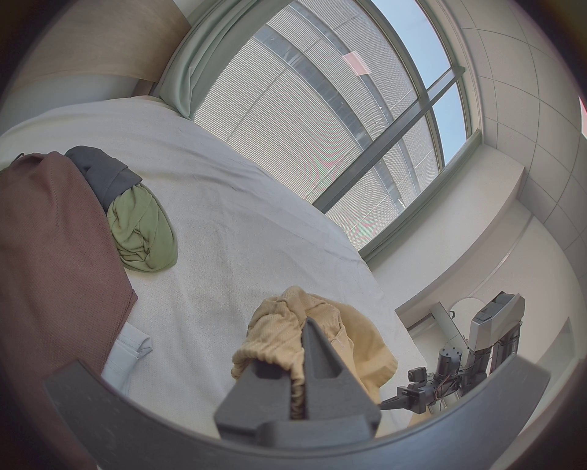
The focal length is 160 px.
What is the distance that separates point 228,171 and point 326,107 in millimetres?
974

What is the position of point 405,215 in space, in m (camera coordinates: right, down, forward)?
(1.390, -0.240, 1.698)

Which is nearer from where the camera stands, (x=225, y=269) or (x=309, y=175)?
(x=225, y=269)

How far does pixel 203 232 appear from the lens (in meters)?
0.289

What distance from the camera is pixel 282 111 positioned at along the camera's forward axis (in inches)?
37.05

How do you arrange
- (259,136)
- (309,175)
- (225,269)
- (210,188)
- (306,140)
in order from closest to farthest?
(225,269)
(210,188)
(259,136)
(306,140)
(309,175)

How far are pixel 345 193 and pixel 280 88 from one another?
1.055 meters

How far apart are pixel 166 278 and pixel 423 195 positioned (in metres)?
2.340

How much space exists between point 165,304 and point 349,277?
718mm

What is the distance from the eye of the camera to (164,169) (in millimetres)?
299

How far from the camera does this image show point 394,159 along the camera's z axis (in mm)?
1354

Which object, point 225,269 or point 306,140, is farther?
point 306,140

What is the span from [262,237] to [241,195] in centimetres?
19.2

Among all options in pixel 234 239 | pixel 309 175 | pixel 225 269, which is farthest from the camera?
pixel 309 175

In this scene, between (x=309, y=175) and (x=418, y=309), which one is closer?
(x=309, y=175)

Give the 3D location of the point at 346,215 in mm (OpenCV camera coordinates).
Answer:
(581, -207, 1655)

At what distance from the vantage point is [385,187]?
5.055 feet

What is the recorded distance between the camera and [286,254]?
18.23 inches

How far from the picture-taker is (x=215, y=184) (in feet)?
1.442

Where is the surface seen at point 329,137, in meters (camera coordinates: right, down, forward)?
(0.303, -0.806, 1.168)

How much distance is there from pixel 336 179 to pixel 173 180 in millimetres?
1403

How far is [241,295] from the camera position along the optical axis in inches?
10.11

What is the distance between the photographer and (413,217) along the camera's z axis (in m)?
1.696
